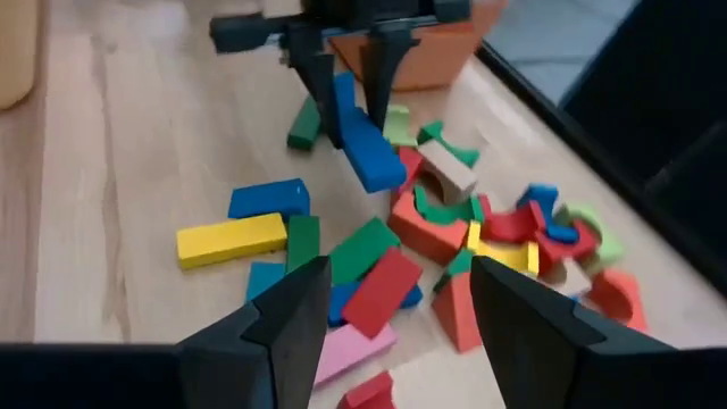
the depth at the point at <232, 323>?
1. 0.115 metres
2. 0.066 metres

2

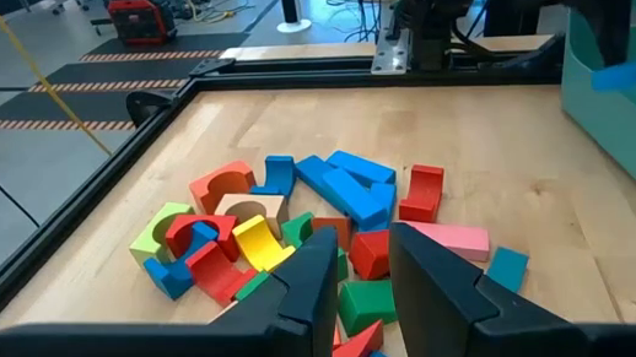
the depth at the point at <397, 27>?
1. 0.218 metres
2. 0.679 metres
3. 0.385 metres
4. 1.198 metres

2

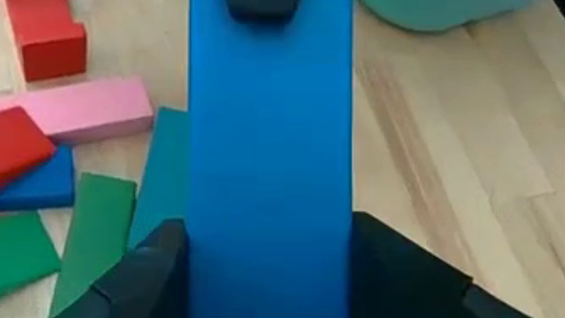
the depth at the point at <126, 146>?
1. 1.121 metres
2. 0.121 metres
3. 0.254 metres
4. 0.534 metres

3

